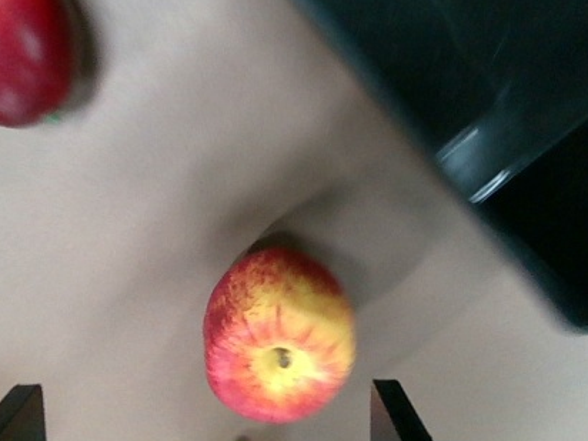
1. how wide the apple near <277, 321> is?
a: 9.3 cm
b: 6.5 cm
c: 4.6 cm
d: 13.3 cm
b
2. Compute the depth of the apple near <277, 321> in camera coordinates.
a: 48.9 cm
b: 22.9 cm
b
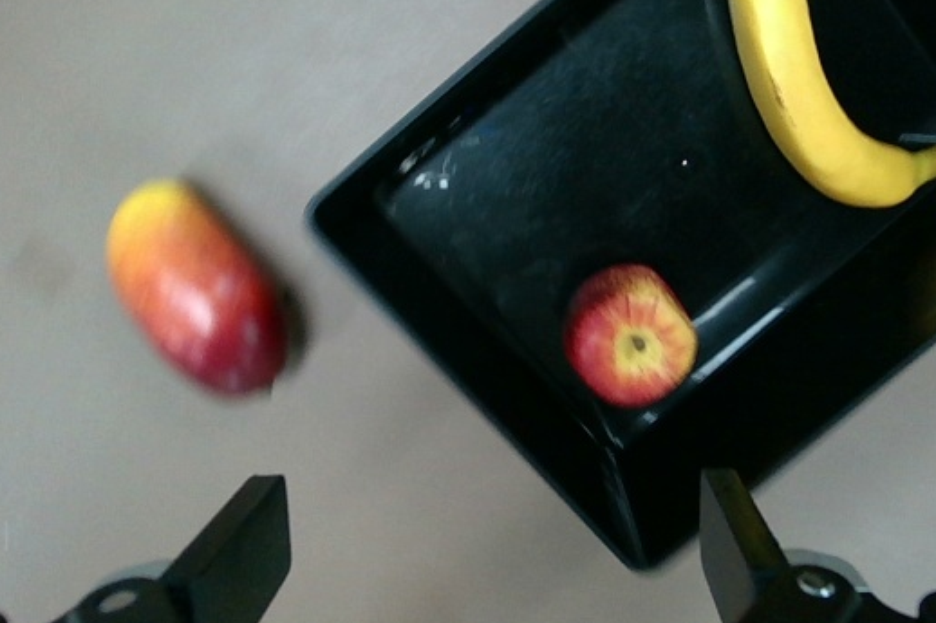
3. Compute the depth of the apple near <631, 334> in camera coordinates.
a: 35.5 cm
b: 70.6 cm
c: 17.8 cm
a
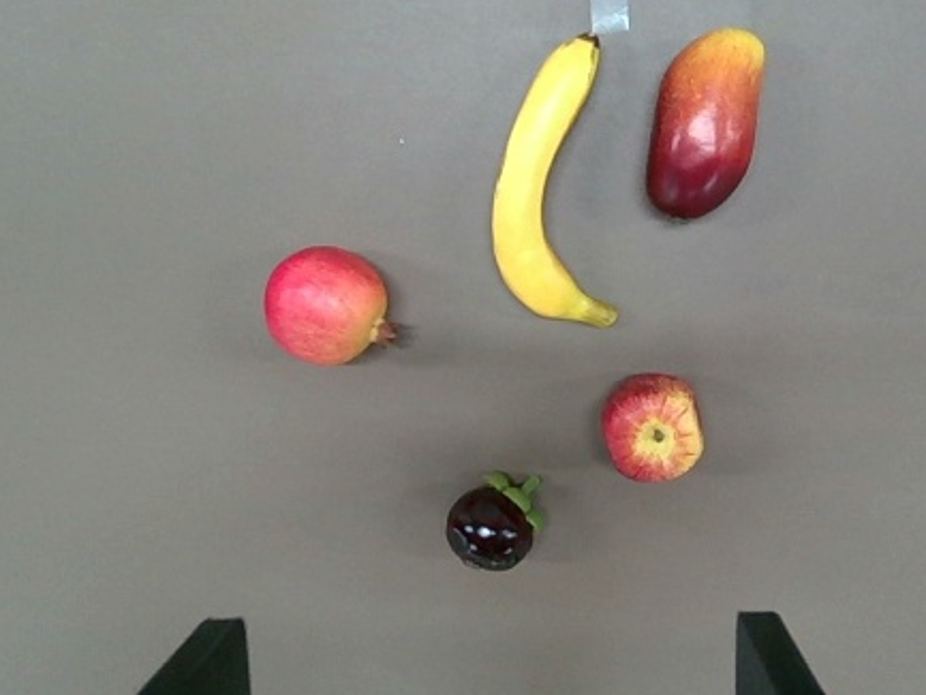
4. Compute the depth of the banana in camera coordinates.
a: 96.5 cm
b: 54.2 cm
b
